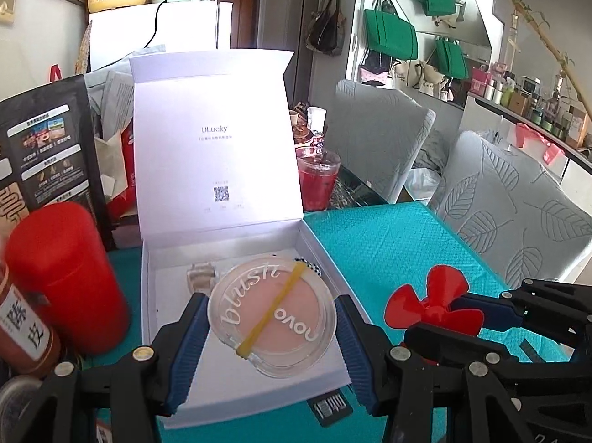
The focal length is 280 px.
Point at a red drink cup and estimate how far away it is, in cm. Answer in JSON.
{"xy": [316, 167], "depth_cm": 44.6}
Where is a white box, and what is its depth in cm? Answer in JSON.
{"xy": [227, 91], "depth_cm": 35.9}
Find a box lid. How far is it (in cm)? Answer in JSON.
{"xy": [212, 132], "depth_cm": 35.5}
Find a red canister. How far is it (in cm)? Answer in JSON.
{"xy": [55, 256], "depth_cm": 18.0}
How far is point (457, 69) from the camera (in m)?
1.72
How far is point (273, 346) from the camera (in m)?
0.10
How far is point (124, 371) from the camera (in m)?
0.07
